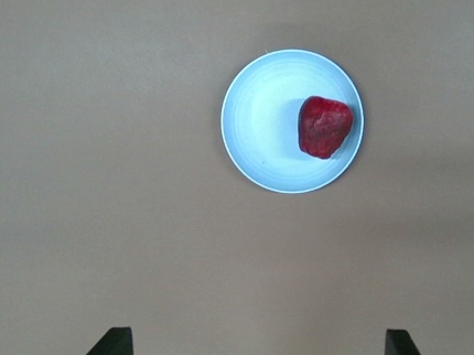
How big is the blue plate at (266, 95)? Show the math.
Real size ≈ 19.9 cm
Edges: (292, 50), (292, 192)
Apparent size = 192 - 50 = 142 px
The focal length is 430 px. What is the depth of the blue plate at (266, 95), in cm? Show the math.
Depth = focal length * real size / apparent size = 430 * 19.9 / 142 = 60.3 cm
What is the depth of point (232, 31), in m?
0.600
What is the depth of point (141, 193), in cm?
65.5
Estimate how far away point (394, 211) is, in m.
0.641
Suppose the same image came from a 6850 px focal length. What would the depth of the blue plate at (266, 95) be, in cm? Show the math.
Depth = focal length * real size / apparent size = 6850 * 19.9 / 142 = 960.0 cm
